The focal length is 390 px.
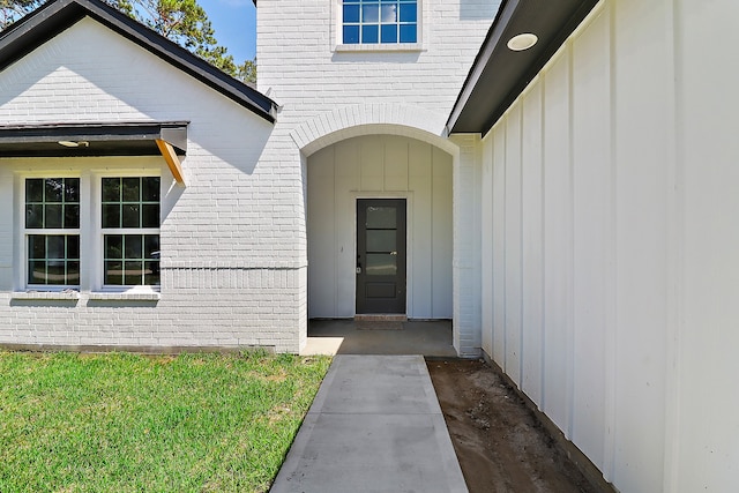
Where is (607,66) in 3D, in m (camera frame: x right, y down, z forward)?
(1.52, -1.15, 2.48)

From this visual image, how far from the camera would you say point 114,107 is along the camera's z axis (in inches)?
217

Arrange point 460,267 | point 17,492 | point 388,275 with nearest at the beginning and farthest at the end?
point 17,492, point 460,267, point 388,275

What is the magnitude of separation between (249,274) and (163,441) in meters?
2.64

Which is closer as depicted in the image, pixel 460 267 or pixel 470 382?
pixel 470 382

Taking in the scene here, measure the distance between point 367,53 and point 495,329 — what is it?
13.6 ft

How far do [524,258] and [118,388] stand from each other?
15.0 feet

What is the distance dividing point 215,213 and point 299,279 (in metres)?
1.52

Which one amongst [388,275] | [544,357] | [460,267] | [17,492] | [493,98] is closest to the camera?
[17,492]

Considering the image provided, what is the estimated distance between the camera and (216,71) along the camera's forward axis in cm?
529

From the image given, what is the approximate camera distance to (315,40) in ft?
18.1

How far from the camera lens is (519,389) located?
4.08m

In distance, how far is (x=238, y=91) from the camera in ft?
17.3

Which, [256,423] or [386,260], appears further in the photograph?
[386,260]

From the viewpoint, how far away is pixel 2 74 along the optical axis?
5.61 metres

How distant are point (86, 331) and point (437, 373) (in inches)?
199

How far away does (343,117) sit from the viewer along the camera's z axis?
217 inches

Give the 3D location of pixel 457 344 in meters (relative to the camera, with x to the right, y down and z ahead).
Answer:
(1.28, 1.42, 5.66)

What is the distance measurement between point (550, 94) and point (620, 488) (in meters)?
2.95

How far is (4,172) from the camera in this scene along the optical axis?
5855mm

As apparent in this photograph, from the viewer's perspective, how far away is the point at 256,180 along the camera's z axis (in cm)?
550

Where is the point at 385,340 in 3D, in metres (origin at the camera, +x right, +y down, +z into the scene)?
(0.25, 1.48, 6.19)

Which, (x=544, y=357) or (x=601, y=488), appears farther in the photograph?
(x=544, y=357)
